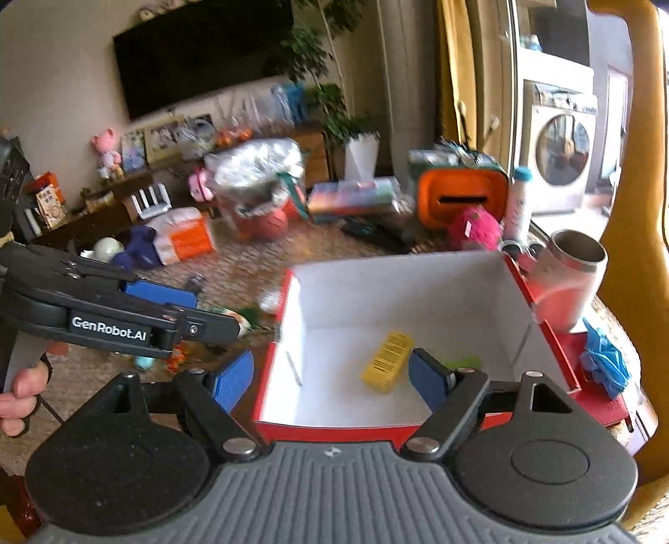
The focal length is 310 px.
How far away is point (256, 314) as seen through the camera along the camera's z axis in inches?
19.17

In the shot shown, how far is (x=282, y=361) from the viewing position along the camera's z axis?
300mm

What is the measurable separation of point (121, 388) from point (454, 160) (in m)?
0.583

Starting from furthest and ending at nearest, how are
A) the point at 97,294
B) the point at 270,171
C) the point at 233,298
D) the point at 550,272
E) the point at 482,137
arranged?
1. the point at 482,137
2. the point at 270,171
3. the point at 233,298
4. the point at 550,272
5. the point at 97,294

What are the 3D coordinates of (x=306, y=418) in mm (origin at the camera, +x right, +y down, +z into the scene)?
(-29, 158, 333)

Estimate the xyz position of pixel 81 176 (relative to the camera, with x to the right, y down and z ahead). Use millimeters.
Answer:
(-1986, -823, 1793)

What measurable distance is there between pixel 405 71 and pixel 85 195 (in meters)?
2.303

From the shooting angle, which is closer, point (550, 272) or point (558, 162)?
point (550, 272)

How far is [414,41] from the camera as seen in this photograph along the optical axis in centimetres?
122.7

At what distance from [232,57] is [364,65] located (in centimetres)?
80.4

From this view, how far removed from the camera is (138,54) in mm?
1335

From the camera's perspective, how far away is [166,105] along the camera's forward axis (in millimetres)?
1613

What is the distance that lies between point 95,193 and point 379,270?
86.65 inches

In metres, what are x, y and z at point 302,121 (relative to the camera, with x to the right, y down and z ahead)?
(-0.182, -0.992, 1.774)

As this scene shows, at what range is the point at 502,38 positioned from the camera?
0.974 metres

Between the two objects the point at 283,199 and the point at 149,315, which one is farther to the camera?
the point at 283,199

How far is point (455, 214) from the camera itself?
0.553 metres

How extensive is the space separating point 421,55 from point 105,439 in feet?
5.809

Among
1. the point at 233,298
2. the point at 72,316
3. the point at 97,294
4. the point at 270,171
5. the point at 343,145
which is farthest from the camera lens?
the point at 343,145

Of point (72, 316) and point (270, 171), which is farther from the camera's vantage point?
point (270, 171)

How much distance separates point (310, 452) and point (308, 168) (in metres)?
1.817

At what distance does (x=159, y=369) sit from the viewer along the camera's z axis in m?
0.413

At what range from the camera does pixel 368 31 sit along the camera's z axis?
1.383 m
